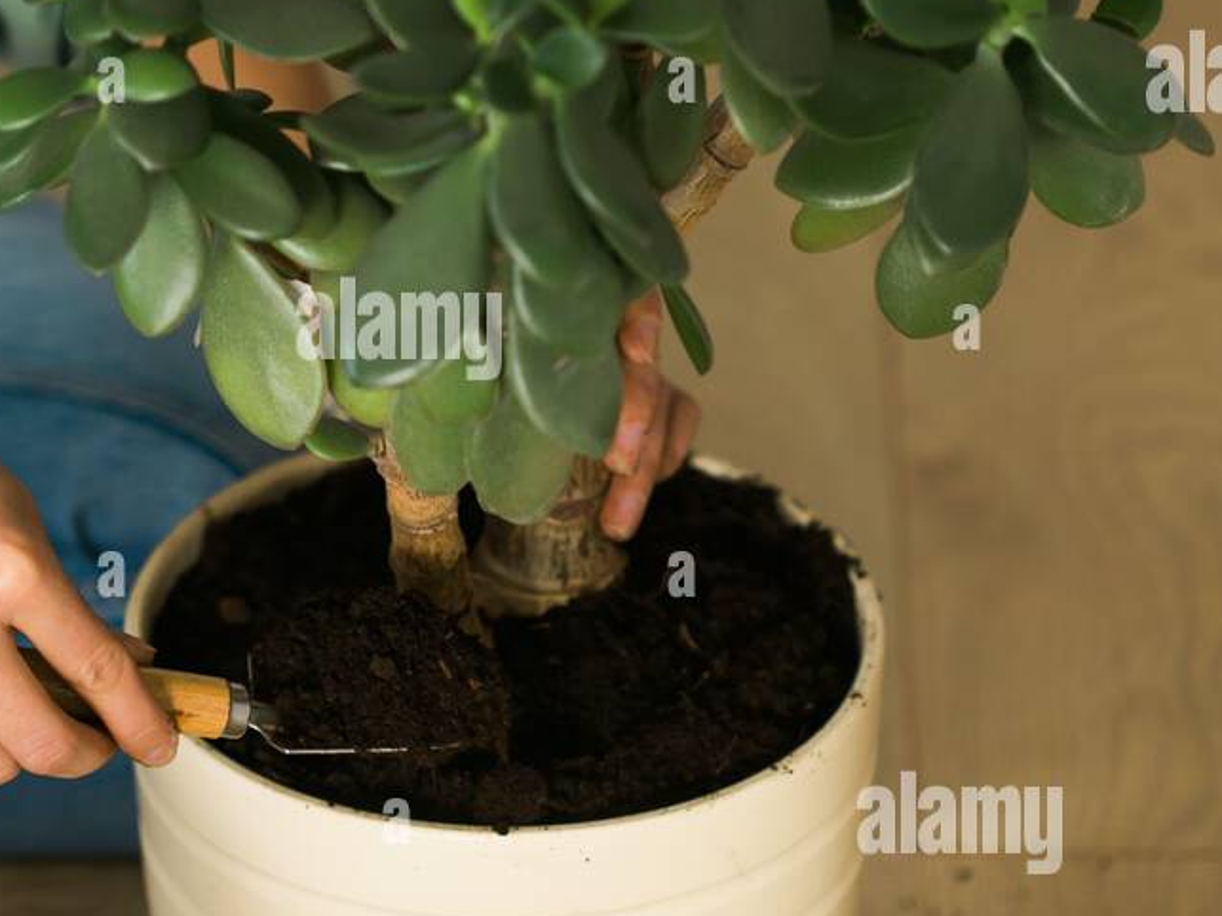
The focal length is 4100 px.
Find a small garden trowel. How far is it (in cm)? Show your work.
Location: (208, 711)
Edge pixels: (35, 669), (441, 755)
Span in pixels = sqrt((441 - 35)**2 + (755 - 669)**2) = 415 px
Actual span ~ 12.1 cm
Distance from the camera = focal length * actual span / span in pixels = 4100 * 12.1 / 415 = 119.5 cm
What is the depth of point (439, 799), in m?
1.195
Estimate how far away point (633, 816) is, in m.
1.177
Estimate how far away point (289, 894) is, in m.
1.198
